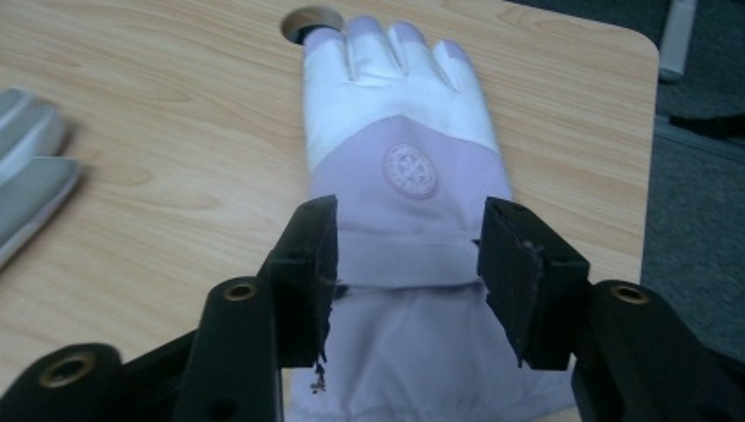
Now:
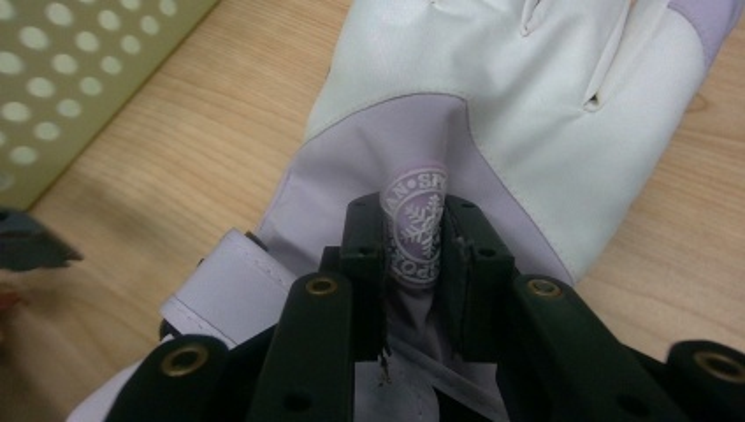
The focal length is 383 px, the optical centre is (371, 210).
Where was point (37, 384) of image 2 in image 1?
out of view
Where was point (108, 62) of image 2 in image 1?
out of view
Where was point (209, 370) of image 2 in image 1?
on the gripper
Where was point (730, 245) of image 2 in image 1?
[111, 286]
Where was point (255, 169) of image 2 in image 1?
out of view
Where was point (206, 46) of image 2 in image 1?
out of view
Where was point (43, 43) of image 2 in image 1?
out of view
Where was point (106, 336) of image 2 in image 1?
out of view
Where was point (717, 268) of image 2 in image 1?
[93, 305]
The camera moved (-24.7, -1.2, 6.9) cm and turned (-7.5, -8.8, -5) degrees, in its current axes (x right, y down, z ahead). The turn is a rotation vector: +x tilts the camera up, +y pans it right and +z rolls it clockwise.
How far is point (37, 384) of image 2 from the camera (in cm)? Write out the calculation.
Match in image 1: out of view, so can't triangulate
Estimated depth ≈ 16.1 cm
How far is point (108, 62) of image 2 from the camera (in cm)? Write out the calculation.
Match in image 1: out of view, so can't triangulate
Estimated depth ≈ 19.3 cm
